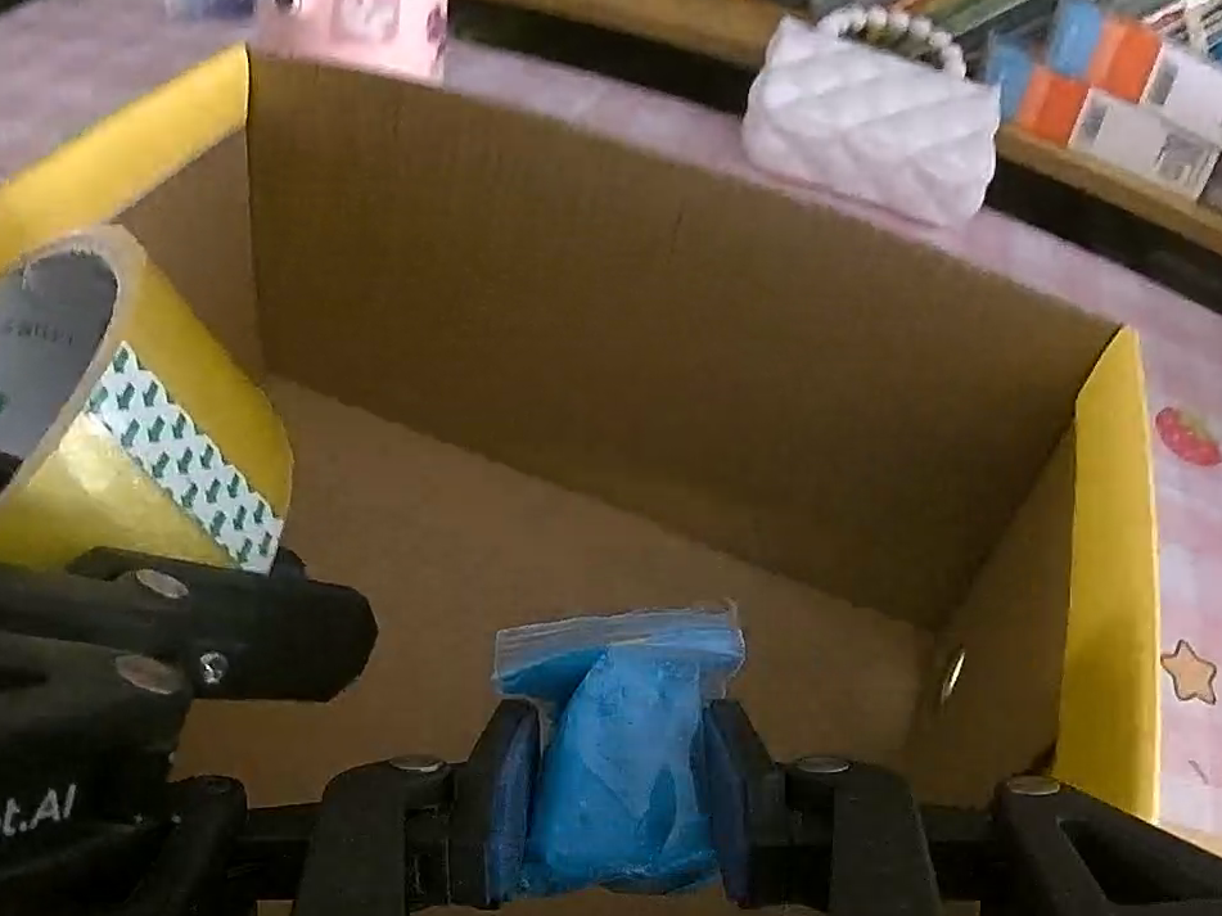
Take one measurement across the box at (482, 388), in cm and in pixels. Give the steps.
True span ≈ 15.7 cm
Edge pixels: (478, 730), (487, 104)
Span in pixels = √((487 − 478)² + (730 − 104)²) = 626 px
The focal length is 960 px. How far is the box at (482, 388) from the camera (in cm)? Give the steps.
Distance = focal length × true span ÷ span in pixels = 960 × 15.7 ÷ 626 = 24.1 cm
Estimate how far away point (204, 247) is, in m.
0.248
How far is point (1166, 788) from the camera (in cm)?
25.0
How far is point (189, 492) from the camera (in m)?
0.127
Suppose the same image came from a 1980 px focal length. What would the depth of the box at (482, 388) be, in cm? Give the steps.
Distance = focal length × true span ÷ span in pixels = 1980 × 15.7 ÷ 626 = 49.7 cm
